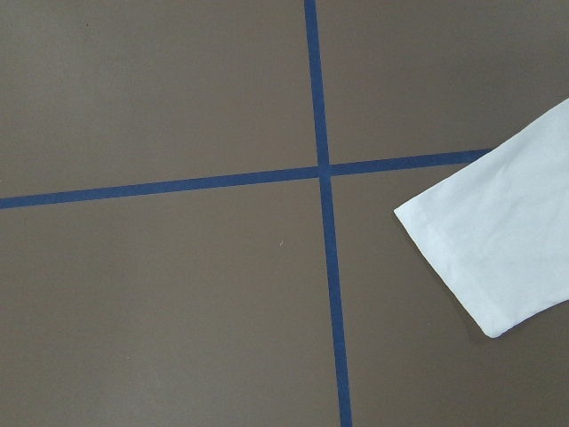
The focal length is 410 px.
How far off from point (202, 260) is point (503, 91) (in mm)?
292

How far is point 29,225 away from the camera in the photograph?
38.8cm

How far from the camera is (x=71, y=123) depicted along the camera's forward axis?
38.4 centimetres

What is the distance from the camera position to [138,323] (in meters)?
0.37

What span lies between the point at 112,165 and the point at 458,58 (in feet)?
1.04

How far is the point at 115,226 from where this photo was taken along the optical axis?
378 mm

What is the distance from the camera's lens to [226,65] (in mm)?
367

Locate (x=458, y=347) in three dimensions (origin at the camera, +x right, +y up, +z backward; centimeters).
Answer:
(14.3, -10.9, -34.1)

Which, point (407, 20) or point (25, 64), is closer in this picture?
point (407, 20)

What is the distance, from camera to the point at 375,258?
350 millimetres

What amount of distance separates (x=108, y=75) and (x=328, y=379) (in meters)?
0.34

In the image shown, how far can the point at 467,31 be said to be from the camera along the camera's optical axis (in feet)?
1.13

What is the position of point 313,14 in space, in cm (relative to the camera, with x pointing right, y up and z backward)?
(2.5, 17.5, -35.9)

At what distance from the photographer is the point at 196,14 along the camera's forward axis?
1.217 feet

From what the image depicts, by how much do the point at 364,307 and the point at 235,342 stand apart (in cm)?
11.7

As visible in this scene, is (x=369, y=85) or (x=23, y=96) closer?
(x=369, y=85)

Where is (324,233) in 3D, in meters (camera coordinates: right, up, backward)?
(0.034, -0.015, -0.355)

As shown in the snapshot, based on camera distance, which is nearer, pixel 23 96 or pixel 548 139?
pixel 548 139

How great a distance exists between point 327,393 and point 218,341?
0.10 m

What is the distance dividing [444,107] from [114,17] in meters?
0.31

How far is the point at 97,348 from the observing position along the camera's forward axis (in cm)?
37.9
